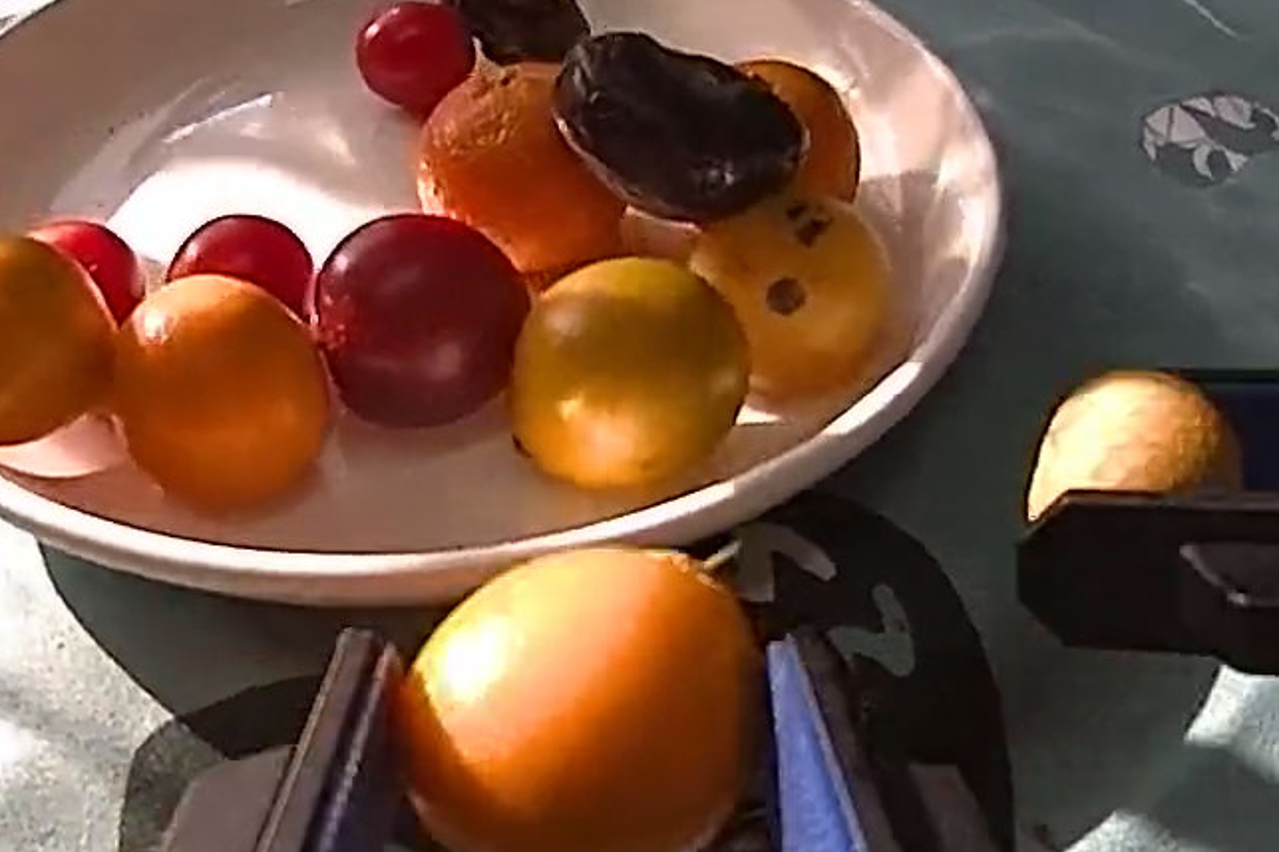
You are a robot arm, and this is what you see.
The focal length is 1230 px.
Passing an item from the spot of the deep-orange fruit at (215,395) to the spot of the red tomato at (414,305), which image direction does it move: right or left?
right
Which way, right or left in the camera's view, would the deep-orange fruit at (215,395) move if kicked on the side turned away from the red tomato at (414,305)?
right
